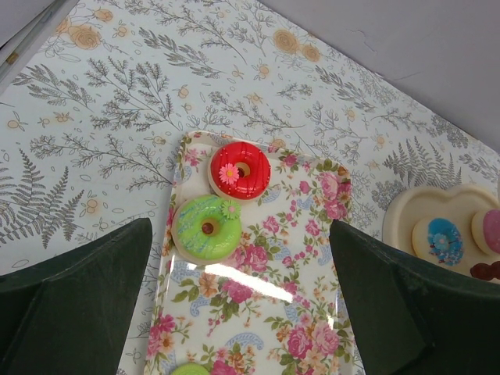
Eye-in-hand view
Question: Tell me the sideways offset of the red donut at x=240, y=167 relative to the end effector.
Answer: left 3 millimeters

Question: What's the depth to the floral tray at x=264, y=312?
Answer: 318 millimeters

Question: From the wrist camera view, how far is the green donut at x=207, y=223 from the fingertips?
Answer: 151 millimeters

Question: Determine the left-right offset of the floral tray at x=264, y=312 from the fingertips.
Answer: right 23 millimeters

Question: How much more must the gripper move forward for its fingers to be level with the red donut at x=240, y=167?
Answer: 144 millimeters

